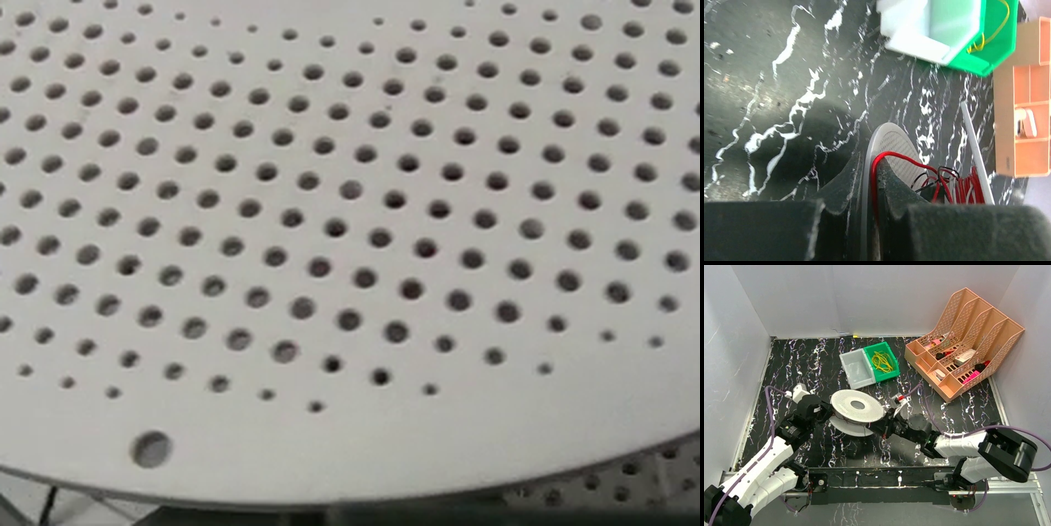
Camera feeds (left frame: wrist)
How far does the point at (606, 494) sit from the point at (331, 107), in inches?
4 in
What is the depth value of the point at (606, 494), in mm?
158 mm
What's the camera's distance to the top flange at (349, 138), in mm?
100 mm
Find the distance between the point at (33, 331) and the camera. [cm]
9 cm
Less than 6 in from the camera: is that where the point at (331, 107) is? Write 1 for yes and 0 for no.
1
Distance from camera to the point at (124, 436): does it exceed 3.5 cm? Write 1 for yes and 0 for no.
1
